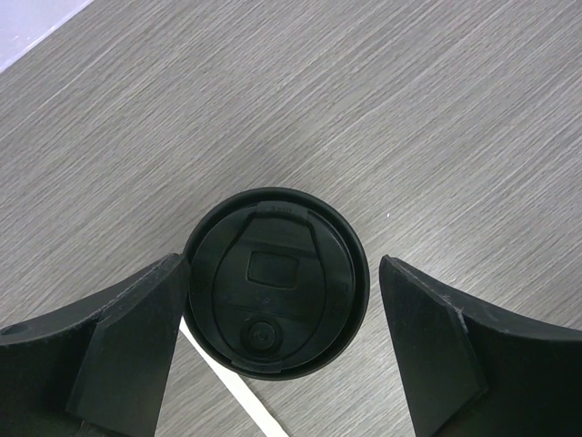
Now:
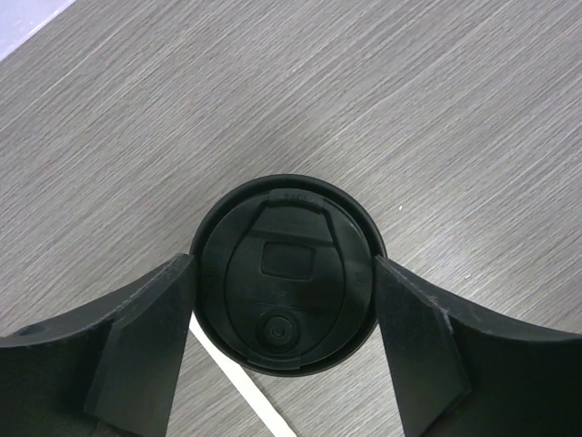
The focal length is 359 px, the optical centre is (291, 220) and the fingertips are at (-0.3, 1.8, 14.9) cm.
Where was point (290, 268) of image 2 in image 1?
[275, 276]
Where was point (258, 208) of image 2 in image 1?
[247, 218]
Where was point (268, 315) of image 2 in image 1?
[253, 320]
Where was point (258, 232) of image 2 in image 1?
[246, 242]
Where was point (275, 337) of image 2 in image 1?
[259, 341]
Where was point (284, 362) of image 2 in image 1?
[266, 366]
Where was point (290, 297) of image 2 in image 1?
[274, 304]
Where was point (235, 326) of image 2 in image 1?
[222, 330]
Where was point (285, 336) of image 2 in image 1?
[268, 341]
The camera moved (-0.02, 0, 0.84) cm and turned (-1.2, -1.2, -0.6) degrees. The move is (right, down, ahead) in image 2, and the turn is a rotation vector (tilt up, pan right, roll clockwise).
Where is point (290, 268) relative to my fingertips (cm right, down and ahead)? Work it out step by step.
Same point in image 1: (275, 276)
Lens distortion: small
Corrected for the turn = (275, 276) rotated by (1.2, 1.2, 0.6) degrees = (282, 268)
Disparity in x = 282 - 290 = -8 px, too small to triangulate
Estimated depth ≈ 14.4 cm
Right of the camera = (x - centre x) * depth / focal length = (290 - 291) * 14.4 / 359 = 0.0 cm
Down from the camera = (y - centre y) * depth / focal length = (268 - 220) * 14.4 / 359 = 1.9 cm
From the fingertips = (right, down, depth) - fingertips = (0.0, 1.9, 14.4) - (-0.3, 1.8, 14.9) = (0.3, 0.1, -0.5) cm
Between the fingers? yes
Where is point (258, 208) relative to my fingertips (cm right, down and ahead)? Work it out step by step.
Same point in image 1: (247, 218)
Lens distortion: small
Corrected for the turn = (247, 218) rotated by (1.2, 1.2, 0.6) degrees = (255, 210)
Disparity in x = 255 - 258 = -3 px, too small to triangulate
Estimated depth ≈ 14.5 cm
Right of the camera = (x - centre x) * depth / focal length = (258 - 291) * 14.5 / 359 = -1.3 cm
Down from the camera = (y - centre y) * depth / focal length = (208 - 220) * 14.5 / 359 = -0.5 cm
From the fingertips = (right, down, depth) - fingertips = (-1.3, -0.5, 14.5) - (-0.3, 1.8, 14.9) = (-1.0, -2.3, -0.4) cm
Between the fingers? no
